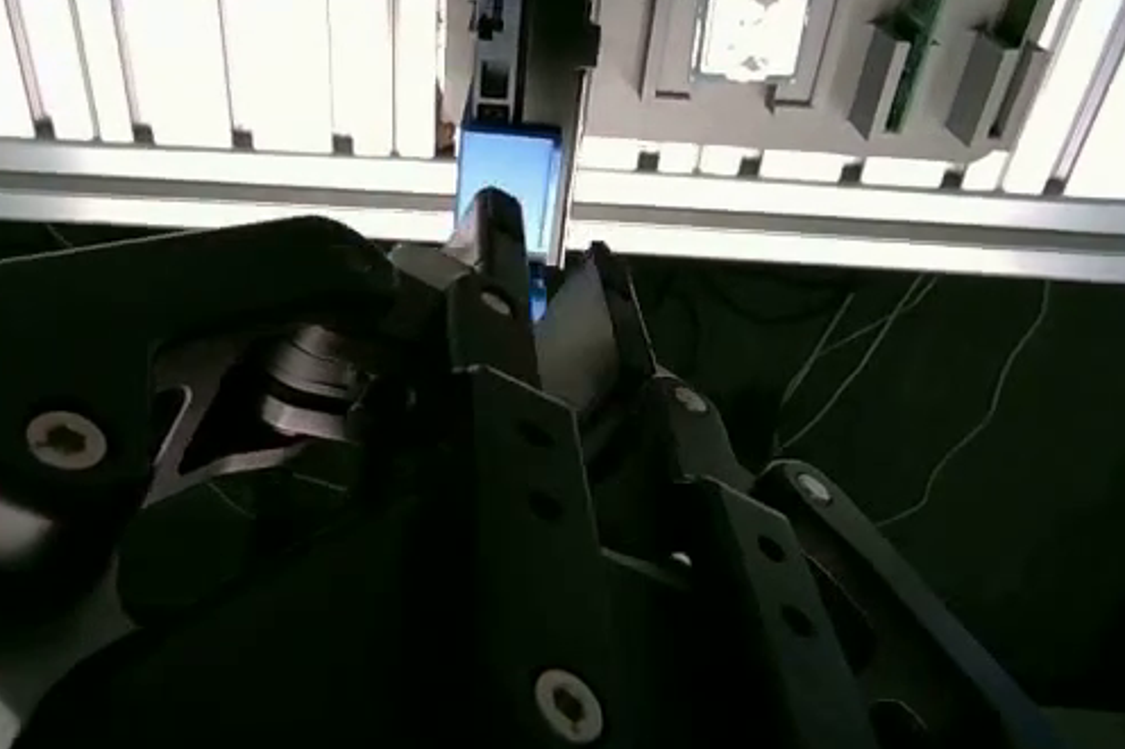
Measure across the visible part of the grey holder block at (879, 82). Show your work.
Real size ≈ 3.4 cm
Opposite edges: (865, 136), (892, 35)
Size in the image = √((892 - 865)² + (136 - 35)²) = 105 px
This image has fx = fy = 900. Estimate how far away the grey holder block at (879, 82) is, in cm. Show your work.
Distance from the camera = focal length × real size / size in the image = 900 × 3.4 / 105 = 29.1 cm
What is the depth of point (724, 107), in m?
0.327
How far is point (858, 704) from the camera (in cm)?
7.8
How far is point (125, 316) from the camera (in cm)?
8.5
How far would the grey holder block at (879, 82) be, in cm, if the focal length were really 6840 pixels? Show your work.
Distance from the camera = focal length × real size / size in the image = 6840 × 3.4 / 105 = 221.5 cm
